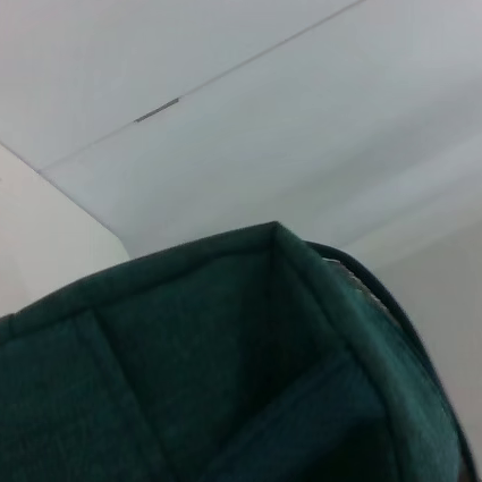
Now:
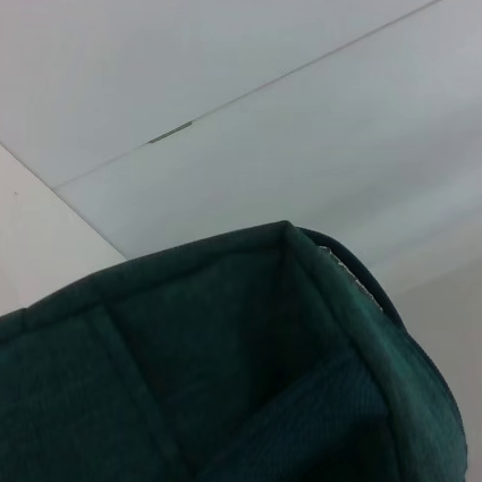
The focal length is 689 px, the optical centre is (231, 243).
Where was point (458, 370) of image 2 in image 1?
[457, 332]
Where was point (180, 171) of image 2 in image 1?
[170, 148]
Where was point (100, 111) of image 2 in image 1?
[83, 91]
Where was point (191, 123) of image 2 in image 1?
[177, 99]
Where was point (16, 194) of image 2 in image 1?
[0, 180]
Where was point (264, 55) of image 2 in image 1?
[251, 27]
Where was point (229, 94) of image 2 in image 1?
[216, 69]
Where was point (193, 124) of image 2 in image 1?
[180, 100]
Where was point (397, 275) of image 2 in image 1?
[395, 240]
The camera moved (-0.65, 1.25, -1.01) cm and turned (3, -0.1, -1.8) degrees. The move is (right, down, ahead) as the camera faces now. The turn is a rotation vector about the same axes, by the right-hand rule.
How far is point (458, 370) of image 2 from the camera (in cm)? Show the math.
Same point in image 1: (457, 332)
Lens distortion: small
Without the rotation = (457, 332) rotated by (-3, 0.1, 1.8) degrees = (457, 376)
Parallax in y = 376 - 370 = 6 px, too small to triangulate
Depth ≈ 152.7 cm
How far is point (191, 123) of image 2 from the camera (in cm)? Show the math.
Same point in image 1: (177, 99)
Lens distortion: small
Without the rotation = (177, 99) rotated by (-3, 0.1, 1.8) degrees = (183, 135)
Parallax in y = 135 - 123 = 12 px
Pixels from centre = 135 - 243 = -108 px
Depth = (focal length * move down - pixels from centre * move ahead) / parallax = (689 * 1.25 - (-108) * (-1.01)) / 12 = (861.25 - 109.08) / 12 = 752.17 / 12 = 62.7 cm
